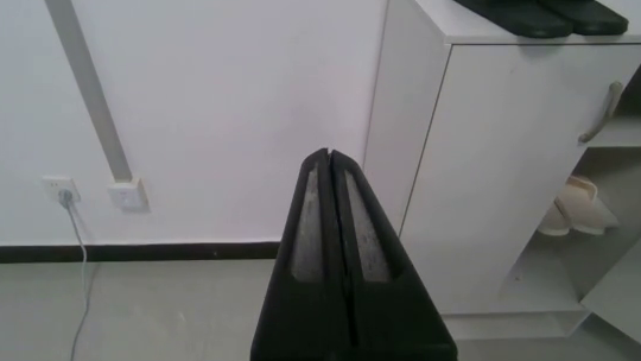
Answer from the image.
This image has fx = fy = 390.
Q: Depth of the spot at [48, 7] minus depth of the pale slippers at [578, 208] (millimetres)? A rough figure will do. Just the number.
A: -254
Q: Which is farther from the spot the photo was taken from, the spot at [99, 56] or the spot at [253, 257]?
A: spot at [253, 257]
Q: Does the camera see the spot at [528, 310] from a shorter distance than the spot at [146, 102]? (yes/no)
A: no
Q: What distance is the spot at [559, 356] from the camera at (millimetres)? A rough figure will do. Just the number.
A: 1087
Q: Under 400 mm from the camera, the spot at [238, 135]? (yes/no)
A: no
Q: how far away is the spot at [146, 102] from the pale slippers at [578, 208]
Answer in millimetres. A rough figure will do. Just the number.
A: 1011
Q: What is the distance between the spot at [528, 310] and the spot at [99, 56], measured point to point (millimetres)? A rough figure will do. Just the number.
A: 1164
